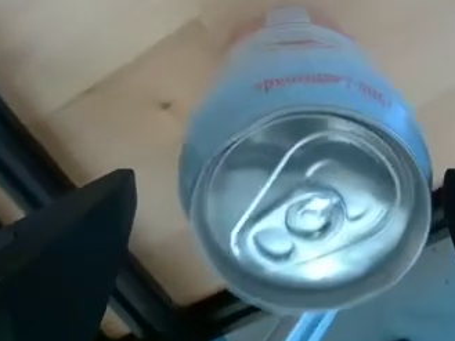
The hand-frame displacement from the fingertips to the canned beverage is 4mm right, 6mm up and 2mm back.
